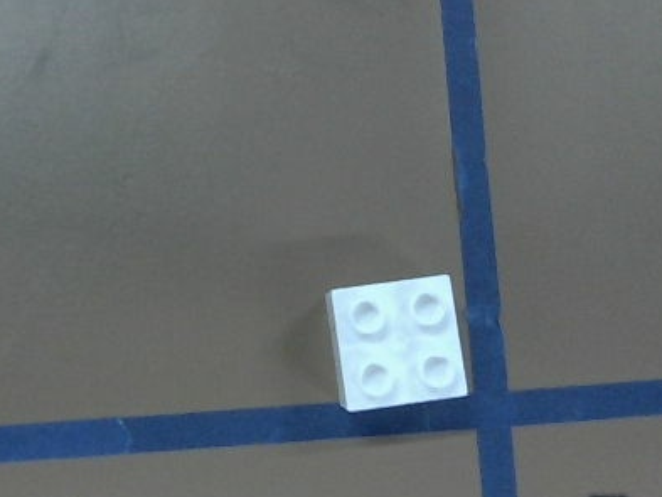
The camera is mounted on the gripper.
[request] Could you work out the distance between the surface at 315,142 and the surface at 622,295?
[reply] 9.9 cm
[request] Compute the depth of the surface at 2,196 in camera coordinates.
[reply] 21.9 cm
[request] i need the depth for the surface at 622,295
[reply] 23.2 cm
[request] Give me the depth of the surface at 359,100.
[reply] 23.2 cm
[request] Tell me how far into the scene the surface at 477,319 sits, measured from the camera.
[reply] 22.7 cm
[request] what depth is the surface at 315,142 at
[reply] 22.9 cm
